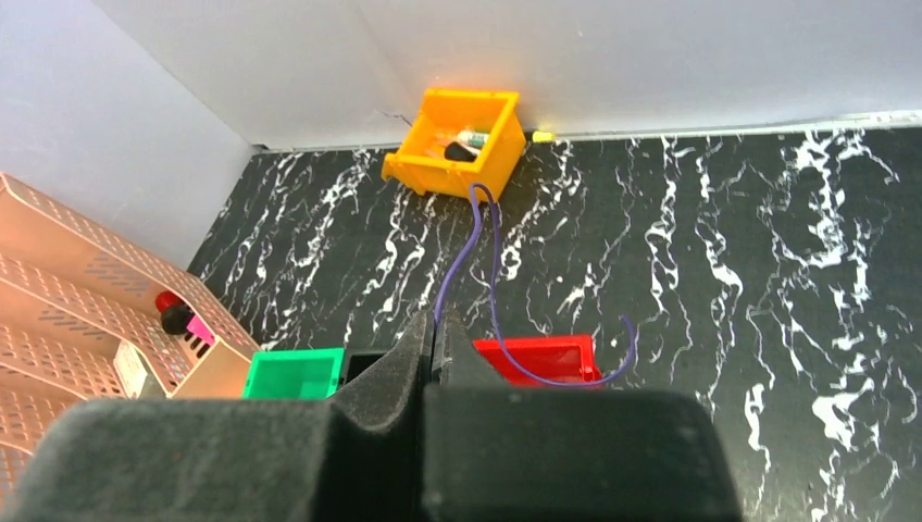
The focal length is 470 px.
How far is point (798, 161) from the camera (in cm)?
46.7
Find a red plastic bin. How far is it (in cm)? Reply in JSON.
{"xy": [558, 358], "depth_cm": 40.7}
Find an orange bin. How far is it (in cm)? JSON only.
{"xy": [456, 111], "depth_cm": 62.6}
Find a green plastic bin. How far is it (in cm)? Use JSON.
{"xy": [293, 374], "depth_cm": 53.4}
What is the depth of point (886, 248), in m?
0.399
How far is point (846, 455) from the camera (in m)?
0.345
